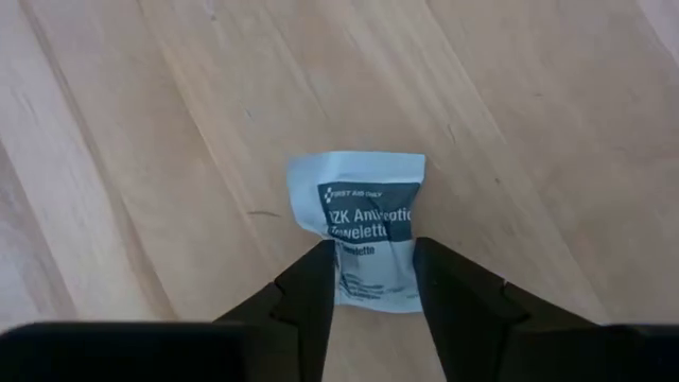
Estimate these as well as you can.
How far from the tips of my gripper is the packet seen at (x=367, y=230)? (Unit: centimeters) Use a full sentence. The packet seen at (x=367, y=230) sits 0.7cm from the gripper's fingertips.
